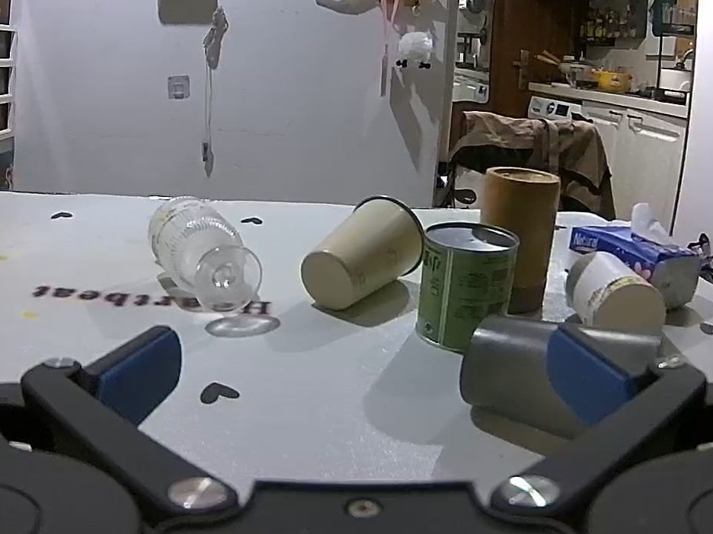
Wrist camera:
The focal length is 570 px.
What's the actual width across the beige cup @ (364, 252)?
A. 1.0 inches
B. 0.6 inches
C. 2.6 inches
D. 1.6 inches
C
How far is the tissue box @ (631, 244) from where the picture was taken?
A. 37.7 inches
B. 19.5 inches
B
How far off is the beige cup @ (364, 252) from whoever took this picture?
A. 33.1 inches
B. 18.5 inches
B
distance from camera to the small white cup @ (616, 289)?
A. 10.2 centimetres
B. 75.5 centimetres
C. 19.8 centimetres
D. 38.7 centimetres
D
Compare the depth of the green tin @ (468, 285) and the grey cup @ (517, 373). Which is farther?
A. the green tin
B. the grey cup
A
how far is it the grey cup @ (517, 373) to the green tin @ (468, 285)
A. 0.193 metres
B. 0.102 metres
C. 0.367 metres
B
